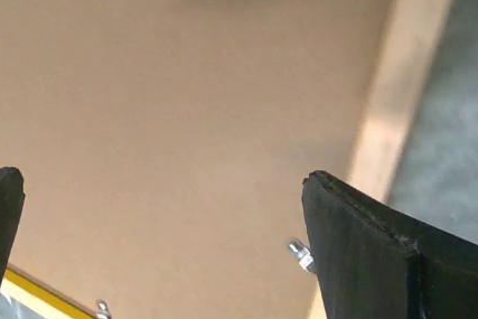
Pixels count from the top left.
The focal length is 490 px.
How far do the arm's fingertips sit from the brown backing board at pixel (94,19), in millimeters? 118 mm
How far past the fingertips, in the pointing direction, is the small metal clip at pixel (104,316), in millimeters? 20 mm
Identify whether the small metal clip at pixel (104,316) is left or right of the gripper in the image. left
